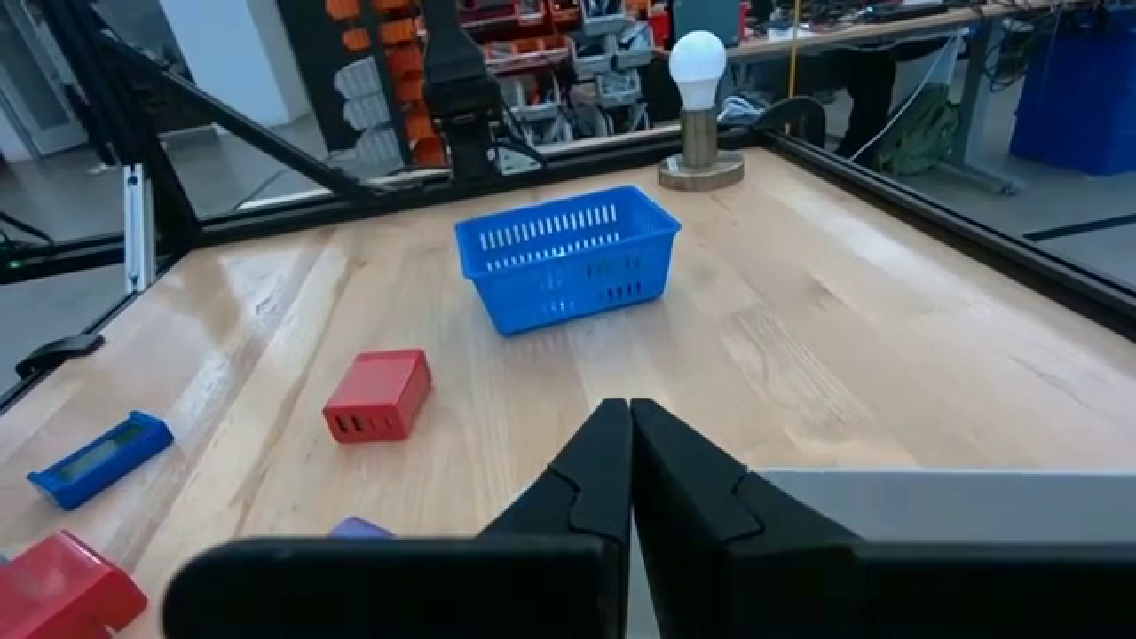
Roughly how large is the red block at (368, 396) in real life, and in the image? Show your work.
Real size ≈ 5.8 cm
Edges: (330, 399), (427, 393)
Size in pixels = √((427 − 330)² + (399 − 393)²) = 97 px
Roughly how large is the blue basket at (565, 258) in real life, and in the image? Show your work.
Real size ≈ 14.5 cm
Edges: (473, 280), (675, 234)
Size in pixels = √((675 − 473)² + (280 − 234)²) = 207 px
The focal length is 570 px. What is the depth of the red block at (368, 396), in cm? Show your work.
Depth = focal length × real size ÷ size in pixels = 570 × 5.8 ÷ 97 = 34.1 cm
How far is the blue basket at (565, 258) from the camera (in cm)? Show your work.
Depth = focal length × real size ÷ size in pixels = 570 × 14.5 ÷ 207 = 39.9 cm
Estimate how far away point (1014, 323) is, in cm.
35.0
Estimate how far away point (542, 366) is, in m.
0.383
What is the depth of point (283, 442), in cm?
35.0
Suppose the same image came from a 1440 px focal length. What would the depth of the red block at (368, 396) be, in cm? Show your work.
Depth = focal length × real size ÷ size in pixels = 1440 × 5.8 ÷ 97 = 86.1 cm
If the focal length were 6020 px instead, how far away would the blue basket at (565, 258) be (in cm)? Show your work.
Depth = focal length × real size ÷ size in pixels = 6020 × 14.5 ÷ 207 = 421.7 cm
